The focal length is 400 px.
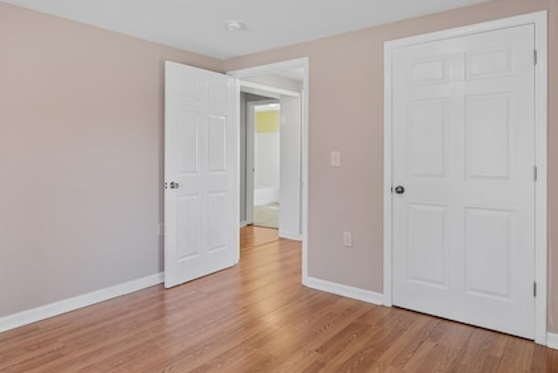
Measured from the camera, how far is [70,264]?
3034 millimetres

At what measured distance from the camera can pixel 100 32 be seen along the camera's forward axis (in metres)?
3.11

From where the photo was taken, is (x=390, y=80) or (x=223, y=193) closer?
(x=390, y=80)

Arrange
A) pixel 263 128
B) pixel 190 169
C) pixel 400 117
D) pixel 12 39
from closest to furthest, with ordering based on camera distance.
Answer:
pixel 12 39 → pixel 400 117 → pixel 190 169 → pixel 263 128

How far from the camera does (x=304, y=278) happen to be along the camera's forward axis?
3777mm

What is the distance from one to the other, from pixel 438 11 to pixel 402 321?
228 cm

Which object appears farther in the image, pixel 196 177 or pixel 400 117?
pixel 196 177

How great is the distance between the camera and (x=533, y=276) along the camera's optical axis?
2.76 metres

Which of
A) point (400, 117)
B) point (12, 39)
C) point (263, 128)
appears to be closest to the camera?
point (12, 39)

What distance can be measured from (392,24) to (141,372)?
3.00m

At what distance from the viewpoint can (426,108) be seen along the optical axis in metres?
3.06

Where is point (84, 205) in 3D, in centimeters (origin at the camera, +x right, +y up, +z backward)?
(-157, -15, -309)

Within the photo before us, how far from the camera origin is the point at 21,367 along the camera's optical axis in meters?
2.24

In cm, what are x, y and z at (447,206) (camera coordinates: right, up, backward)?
(122, -14, -305)

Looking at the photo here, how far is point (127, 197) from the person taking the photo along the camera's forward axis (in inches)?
135

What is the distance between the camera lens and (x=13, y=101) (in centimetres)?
263

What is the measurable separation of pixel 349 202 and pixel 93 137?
2.20 m

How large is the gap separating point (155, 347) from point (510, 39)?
10.0 feet

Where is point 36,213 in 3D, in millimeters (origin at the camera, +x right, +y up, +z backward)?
(-1782, -193, -2799)

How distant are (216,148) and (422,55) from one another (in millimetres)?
2059

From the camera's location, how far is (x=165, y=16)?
2.89 metres

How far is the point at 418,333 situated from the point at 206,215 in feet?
6.94

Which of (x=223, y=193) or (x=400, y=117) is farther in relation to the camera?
(x=223, y=193)
